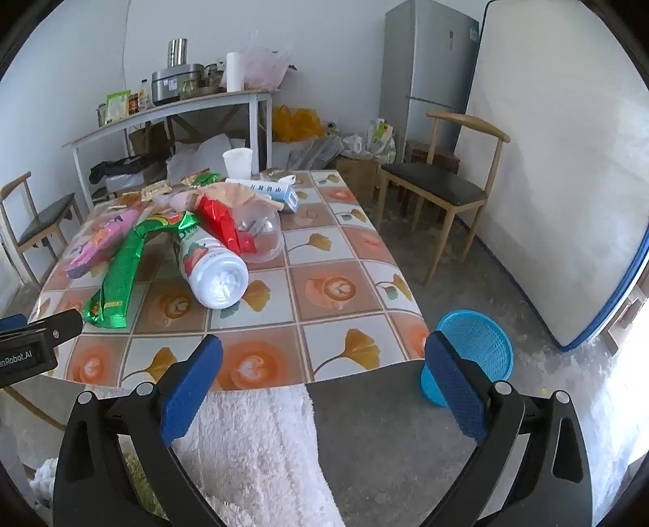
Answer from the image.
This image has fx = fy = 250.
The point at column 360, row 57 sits 5.3 ft from the camera.
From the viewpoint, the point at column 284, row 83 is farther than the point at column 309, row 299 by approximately 4.7 ft.
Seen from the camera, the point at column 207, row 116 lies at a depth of 5.5 ft.
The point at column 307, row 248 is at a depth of 1.2 ft.
